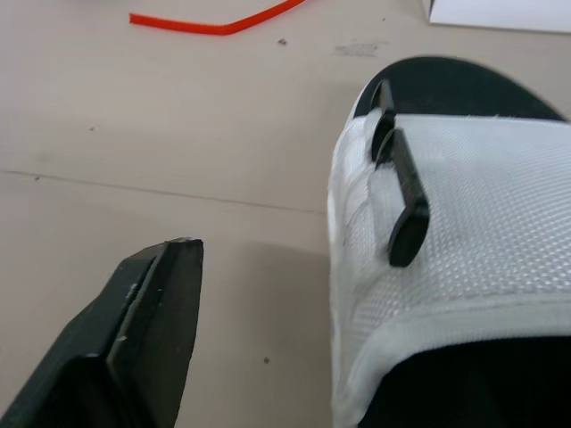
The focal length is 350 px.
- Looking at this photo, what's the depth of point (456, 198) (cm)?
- 8.5 centimetres
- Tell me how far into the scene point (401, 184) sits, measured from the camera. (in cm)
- 7.7 centimetres
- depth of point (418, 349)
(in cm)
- 6.3 centimetres
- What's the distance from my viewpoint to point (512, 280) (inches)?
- 2.6 inches
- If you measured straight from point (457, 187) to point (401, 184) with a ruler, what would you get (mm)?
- 21 millimetres
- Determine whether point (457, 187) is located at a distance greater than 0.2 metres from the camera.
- No
